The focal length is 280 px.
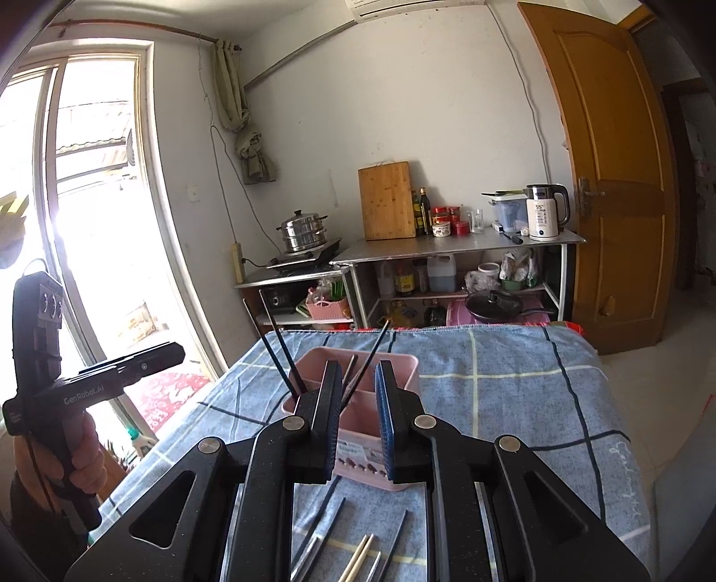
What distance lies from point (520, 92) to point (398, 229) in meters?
1.132

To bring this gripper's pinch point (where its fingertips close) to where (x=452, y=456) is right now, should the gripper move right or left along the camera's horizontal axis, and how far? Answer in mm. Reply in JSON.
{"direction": "right", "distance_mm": 24}

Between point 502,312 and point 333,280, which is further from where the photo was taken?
point 333,280

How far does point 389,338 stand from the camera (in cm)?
59.1

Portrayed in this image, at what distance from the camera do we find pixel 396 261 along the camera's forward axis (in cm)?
153.5

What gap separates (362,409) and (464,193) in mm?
1419

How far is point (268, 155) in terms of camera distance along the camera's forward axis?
1615 mm

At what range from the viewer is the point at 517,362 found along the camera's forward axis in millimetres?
412

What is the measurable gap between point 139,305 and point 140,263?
0.653 metres

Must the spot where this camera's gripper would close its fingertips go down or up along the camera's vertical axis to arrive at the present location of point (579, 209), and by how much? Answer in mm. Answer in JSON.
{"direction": "up", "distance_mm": 446}

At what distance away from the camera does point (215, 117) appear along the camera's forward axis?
1.250 m

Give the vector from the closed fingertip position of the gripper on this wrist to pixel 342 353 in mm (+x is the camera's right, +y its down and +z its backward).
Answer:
(-18, 29, -208)

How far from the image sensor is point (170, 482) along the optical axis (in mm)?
46

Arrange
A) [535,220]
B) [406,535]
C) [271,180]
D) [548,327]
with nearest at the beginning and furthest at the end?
[406,535] → [548,327] → [535,220] → [271,180]

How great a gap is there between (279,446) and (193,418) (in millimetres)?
527

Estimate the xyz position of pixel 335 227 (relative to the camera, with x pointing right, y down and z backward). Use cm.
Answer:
(-13.1, -46.3, -169.8)

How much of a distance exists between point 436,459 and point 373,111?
1702mm

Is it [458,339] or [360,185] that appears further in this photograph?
[360,185]

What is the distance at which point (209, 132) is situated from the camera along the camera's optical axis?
1238 mm

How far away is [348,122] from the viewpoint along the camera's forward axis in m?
1.397

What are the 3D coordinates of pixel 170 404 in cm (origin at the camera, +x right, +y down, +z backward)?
(-133.0, 74.7, -154.4)

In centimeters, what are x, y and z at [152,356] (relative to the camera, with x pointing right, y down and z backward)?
(-15.2, 4.2, -16.1)

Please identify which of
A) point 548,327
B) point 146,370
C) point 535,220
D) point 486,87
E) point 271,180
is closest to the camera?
point 146,370

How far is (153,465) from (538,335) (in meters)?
0.763

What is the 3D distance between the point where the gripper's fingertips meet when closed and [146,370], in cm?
15.7

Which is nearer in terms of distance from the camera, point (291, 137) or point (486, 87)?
point (486, 87)

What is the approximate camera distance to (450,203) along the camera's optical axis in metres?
1.410
